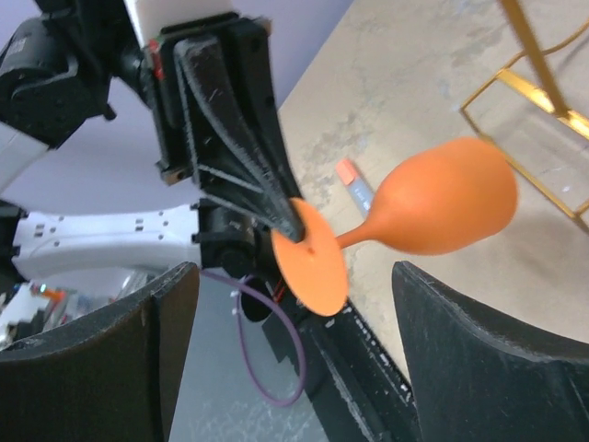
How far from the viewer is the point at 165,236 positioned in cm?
45.6

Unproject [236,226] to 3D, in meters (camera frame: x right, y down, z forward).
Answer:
(-0.068, 0.007, 0.475)

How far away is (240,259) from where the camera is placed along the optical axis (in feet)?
1.575

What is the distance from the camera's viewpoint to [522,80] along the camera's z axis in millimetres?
348

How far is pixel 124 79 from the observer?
0.899 ft

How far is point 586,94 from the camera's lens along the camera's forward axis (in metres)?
0.357

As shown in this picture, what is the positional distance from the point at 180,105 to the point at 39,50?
12.7 cm

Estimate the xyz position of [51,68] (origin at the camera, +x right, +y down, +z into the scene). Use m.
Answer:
(-0.162, -0.101, 0.267)

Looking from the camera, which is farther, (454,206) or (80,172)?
(80,172)

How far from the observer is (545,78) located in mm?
286

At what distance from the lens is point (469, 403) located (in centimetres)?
8.3

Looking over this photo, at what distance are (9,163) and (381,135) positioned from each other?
40.2cm

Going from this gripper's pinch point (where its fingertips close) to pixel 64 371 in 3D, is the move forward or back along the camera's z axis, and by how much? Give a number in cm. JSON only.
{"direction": "back", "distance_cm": 8.5}

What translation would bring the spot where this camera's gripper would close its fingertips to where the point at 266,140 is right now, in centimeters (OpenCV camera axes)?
(-1.6, -6.4, 8.3)

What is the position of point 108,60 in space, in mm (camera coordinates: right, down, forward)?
(-128, -110, 275)

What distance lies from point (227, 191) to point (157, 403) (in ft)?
0.567

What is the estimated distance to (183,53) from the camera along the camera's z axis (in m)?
0.199

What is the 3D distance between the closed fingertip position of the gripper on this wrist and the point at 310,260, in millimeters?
91

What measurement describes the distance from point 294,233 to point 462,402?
0.156m

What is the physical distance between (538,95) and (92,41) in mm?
350

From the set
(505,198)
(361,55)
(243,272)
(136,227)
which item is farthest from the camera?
(361,55)

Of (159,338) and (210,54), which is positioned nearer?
(159,338)

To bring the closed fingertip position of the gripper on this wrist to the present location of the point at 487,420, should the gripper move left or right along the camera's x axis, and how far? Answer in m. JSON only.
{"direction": "right", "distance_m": 0.037}

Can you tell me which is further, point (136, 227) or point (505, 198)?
point (136, 227)

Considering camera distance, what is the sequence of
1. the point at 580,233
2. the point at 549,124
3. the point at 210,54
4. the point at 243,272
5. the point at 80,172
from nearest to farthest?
the point at 210,54 < the point at 580,233 < the point at 549,124 < the point at 243,272 < the point at 80,172

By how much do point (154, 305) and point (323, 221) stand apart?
130 mm

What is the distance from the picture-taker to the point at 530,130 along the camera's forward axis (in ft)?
1.259
